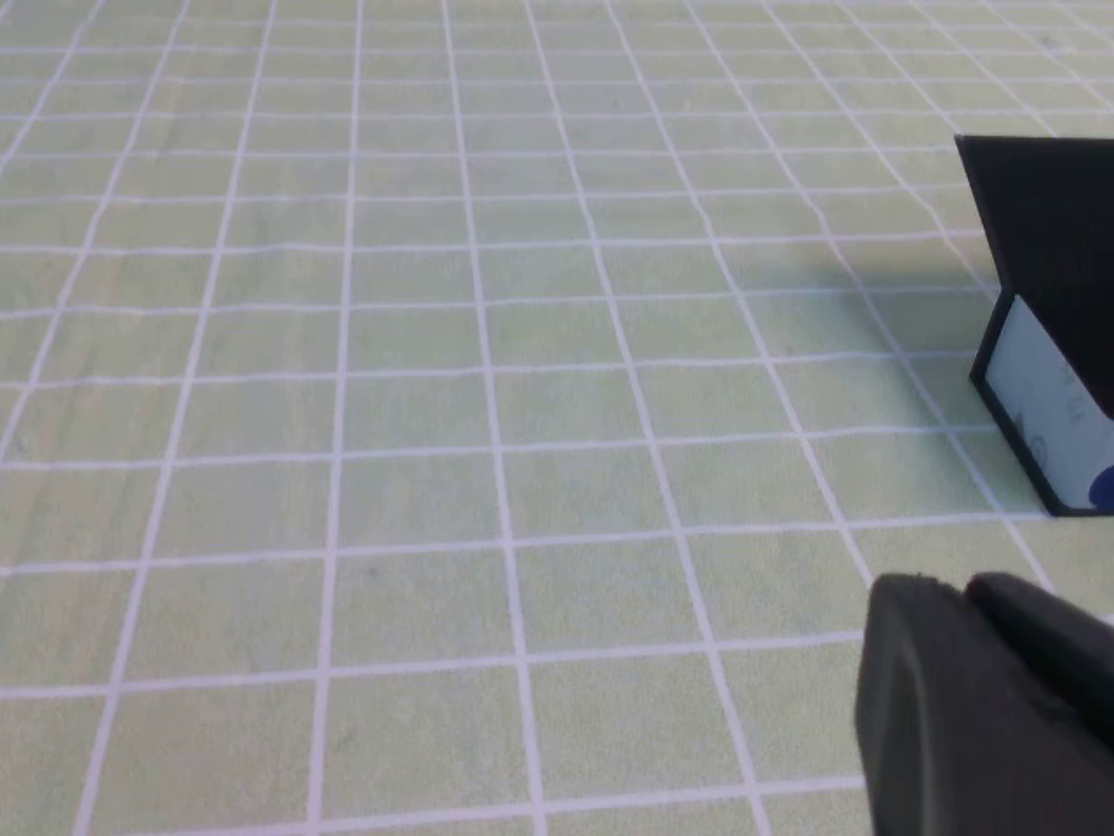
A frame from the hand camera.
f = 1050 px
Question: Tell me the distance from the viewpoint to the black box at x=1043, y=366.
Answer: 31.6 centimeters

